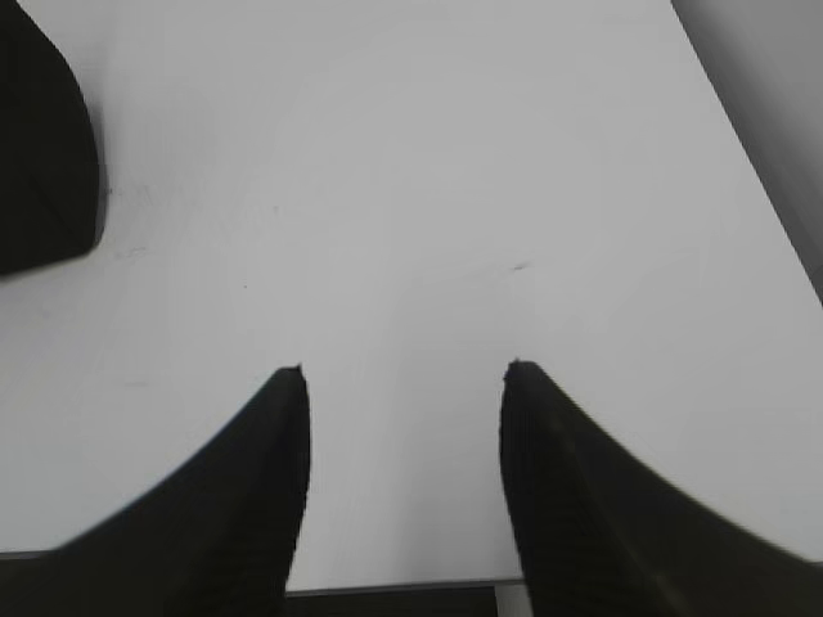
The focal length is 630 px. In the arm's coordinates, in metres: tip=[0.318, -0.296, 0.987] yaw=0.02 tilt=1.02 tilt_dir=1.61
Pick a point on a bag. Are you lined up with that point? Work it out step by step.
Bag: pixel (45, 154)
Where the gripper would land if lowered vertically: (417, 593)
Error right in the picture ≈ -0.209 m
Error up in the picture ≈ 0.224 m
Picture right, in the arm's axes = (cos(yaw), sin(yaw)) = (cos(0.02), sin(0.02)) = (1.000, 0.020)
Picture up, in the arm's axes = (-sin(yaw), cos(yaw)) = (-0.020, 1.000)
Move = error right * picture right + error up * picture up = -0.209 * (1.000, 0.020) + 0.224 * (-0.020, 1.000) = (-0.213, 0.220) m
Target = tip + move = (0.318, -0.296) + (-0.213, 0.220) = (0.105, -0.076) m
Distance to move = sqrt((-0.213)^2 + 0.220^2) = 0.306 m
Lined up (within 0.02 m)? 0.306 >= 0.02, so no
